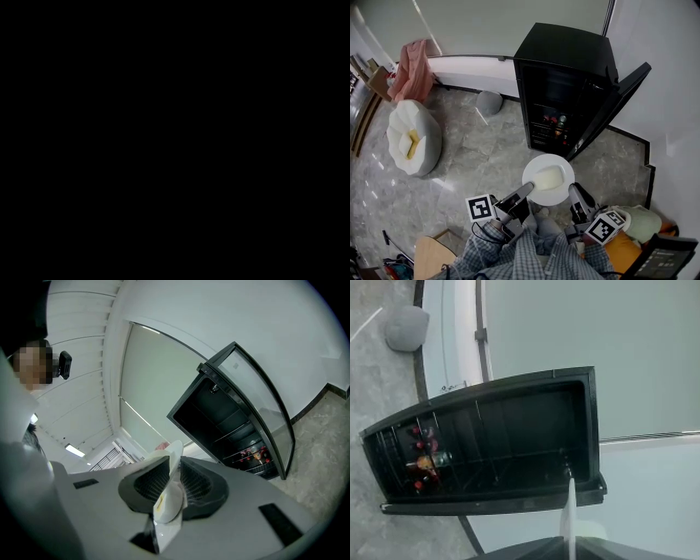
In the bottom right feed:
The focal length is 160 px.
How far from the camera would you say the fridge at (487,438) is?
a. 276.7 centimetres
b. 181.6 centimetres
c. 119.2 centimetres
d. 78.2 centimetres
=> d.
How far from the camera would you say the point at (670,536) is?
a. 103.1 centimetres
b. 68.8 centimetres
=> b.
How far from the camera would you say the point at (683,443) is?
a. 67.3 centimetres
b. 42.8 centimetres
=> a.
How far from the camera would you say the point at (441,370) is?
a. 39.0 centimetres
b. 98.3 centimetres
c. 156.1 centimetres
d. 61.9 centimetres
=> b.
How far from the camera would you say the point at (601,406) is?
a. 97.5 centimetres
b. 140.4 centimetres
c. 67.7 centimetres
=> a.
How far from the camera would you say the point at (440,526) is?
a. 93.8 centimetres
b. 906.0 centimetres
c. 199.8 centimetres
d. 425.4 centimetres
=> a.
